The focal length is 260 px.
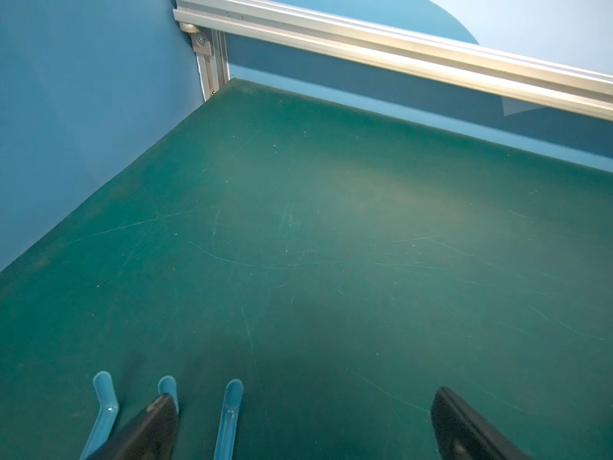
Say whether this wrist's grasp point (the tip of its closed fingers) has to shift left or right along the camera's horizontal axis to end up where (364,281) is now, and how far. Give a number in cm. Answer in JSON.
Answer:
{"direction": "right", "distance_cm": 4.4}

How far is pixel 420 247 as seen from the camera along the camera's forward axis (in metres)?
0.221

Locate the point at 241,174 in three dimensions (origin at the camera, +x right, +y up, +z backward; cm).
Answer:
(-6.5, 5.1, -25.4)

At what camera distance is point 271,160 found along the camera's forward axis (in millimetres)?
272

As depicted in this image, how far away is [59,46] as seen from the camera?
208 mm

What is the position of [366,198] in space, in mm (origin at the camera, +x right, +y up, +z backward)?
(58, 28, -251)

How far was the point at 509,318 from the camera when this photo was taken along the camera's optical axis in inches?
7.45

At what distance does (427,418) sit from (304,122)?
297mm

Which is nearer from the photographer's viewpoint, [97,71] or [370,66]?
[97,71]

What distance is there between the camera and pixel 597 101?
284mm

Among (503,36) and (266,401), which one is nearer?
(266,401)

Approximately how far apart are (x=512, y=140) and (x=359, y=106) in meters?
0.212

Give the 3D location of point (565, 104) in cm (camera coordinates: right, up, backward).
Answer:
(28.1, 12.7, -28.7)

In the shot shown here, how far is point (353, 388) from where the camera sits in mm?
148

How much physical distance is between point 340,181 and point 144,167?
0.190 metres

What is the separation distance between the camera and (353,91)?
0.372 metres

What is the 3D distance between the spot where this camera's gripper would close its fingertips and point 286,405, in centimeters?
6.0

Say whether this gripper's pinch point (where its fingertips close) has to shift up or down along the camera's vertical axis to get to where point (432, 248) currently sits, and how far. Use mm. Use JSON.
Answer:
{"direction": "up", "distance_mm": 39}

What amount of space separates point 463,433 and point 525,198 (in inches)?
11.56

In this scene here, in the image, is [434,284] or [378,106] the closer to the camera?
[434,284]

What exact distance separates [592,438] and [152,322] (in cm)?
27.3

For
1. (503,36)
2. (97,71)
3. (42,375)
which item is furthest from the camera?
(503,36)

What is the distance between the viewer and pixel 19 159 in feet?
0.640

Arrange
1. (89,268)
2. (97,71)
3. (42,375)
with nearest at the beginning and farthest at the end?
(42,375)
(89,268)
(97,71)

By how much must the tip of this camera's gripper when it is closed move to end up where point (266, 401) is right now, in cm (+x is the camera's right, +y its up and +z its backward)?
(-2.2, -3.5, -4.6)

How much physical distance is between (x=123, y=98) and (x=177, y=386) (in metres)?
0.277

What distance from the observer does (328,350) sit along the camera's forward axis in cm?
16.0
